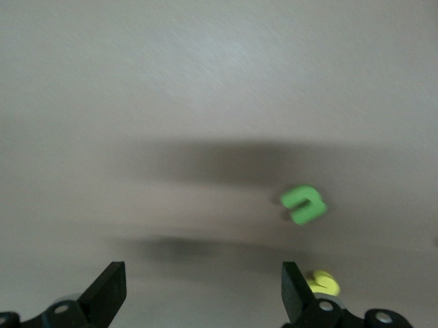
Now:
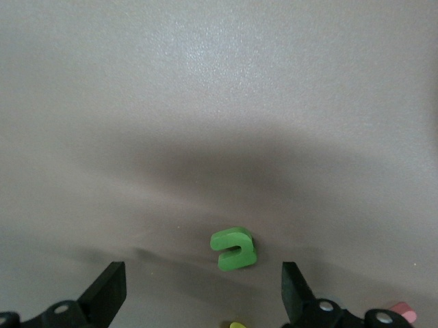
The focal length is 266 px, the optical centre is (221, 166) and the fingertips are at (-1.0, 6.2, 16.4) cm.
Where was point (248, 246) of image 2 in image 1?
[317, 197]
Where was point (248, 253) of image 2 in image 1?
[317, 204]
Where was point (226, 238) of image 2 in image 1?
[295, 194]
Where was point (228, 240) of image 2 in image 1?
[297, 195]
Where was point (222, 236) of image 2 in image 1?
[291, 193]
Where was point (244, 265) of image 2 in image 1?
[317, 215]
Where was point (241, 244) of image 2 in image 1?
[310, 197]
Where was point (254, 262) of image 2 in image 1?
[325, 211]
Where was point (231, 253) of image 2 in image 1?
[302, 207]
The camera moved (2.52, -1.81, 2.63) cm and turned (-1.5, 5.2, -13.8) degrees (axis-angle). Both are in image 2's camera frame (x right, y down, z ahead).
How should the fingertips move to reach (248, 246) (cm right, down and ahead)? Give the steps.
Same point in image 1: (317, 197)
Lens distortion: small
Corrected for the turn = (317, 197) rotated by (1.5, -5.2, 13.8) degrees = (282, 208)
Shift in y = 208 - 246 = -38 px
Pixels from centre = 208 - 166 = 42 px
Depth = (focal length * move down - pixels from centre * move ahead) / shift = (266 * (-1.81) - 42 * 2.63) / (-38) = (-481.46 - 110.46) / (-38) = -591.92 / (-38) = 15.6 cm
Right of the camera = (x - centre x) * depth / focal length = (248 - 221) * 15.6 / 266 = 1.6 cm
Down from the camera = (y - centre y) * depth / focal length = (246 - 166) * 15.6 / 266 = 4.7 cm
Offset = (right, down, depth) - fingertips = (1.6, 4.7, 15.6) - (-1.0, 6.2, 16.4) = (2.6, -1.5, -0.8) cm
Between the fingers? maybe
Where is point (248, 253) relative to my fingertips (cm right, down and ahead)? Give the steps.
Same point in image 1: (317, 204)
Lens distortion: small
Corrected for the turn = (317, 204) rotated by (1.5, -5.2, 13.8) degrees = (280, 214)
Shift in y = 214 - 253 = -39 px
Pixels from centre = 214 - 166 = 48 px
Depth = (focal length * move down - pixels from centre * move ahead) / shift = (266 * (-1.81) - 48 * 2.63) / (-39) = (-481.46 - 126.24) / (-39) = -607.7 / (-39) = 15.6 cm
Right of the camera = (x - centre x) * depth / focal length = (248 - 221) * 15.6 / 266 = 1.6 cm
Down from the camera = (y - centre y) * depth / focal length = (253 - 166) * 15.6 / 266 = 5.1 cm
Offset = (right, down, depth) - fingertips = (1.6, 5.1, 15.6) - (-1.0, 6.2, 16.4) = (2.6, -1.1, -0.8) cm
Between the fingers? maybe
